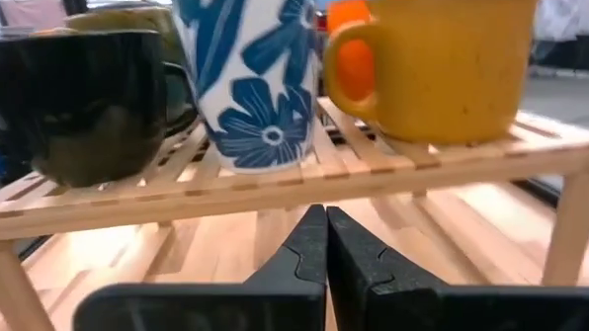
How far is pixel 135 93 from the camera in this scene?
0.643 ft

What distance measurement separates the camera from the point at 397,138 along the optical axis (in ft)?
0.75

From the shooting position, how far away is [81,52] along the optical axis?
0.17m

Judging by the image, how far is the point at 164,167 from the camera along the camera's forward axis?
226 millimetres

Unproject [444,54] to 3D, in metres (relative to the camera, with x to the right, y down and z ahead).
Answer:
(0.087, -0.064, 0.185)

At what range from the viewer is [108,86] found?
0.598 feet

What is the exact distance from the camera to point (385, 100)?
8.53 inches

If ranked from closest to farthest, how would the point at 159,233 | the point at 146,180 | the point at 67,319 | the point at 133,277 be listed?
the point at 146,180
the point at 67,319
the point at 133,277
the point at 159,233

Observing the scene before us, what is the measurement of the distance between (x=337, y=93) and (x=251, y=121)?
0.247 ft

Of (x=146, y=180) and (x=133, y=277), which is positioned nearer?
(x=146, y=180)

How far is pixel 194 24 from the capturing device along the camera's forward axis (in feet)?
0.54

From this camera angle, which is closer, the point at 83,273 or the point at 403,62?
the point at 403,62

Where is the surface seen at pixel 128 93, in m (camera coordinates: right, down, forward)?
(-0.100, -0.044, 0.192)

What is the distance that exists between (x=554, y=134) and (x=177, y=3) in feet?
0.82

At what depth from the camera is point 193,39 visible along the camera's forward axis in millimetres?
170

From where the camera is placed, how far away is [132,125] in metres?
0.20

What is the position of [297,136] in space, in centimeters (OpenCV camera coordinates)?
(0.2, -1.8, 20.2)

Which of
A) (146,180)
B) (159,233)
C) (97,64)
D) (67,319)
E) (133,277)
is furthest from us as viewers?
(159,233)

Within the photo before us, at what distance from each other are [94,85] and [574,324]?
0.21 m

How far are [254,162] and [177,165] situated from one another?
67 mm

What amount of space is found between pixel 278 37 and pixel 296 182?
81mm

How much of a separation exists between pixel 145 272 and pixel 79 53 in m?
0.29

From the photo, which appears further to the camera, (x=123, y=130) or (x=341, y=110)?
(x=341, y=110)
